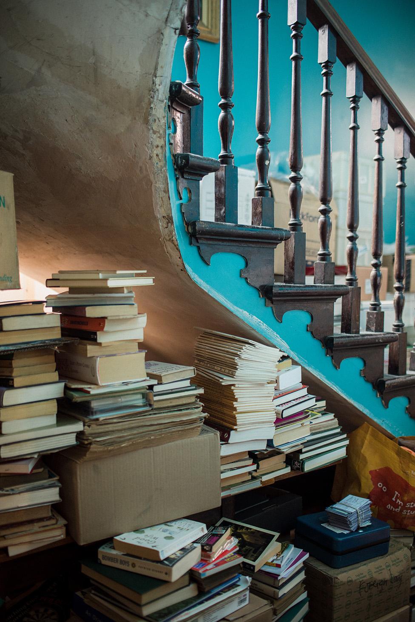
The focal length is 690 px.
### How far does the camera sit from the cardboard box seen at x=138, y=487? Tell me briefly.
That's 1.56 m.

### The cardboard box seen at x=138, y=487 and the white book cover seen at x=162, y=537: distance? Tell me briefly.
Approximately 0.12 m.

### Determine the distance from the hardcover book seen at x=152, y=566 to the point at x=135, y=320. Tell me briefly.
About 0.54 m apart.

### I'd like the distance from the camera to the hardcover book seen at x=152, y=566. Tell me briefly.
It's about 1.44 m away.

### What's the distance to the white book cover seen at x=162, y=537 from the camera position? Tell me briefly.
About 1.51 m.

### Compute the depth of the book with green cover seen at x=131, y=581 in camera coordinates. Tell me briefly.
Close to 1.44 m.

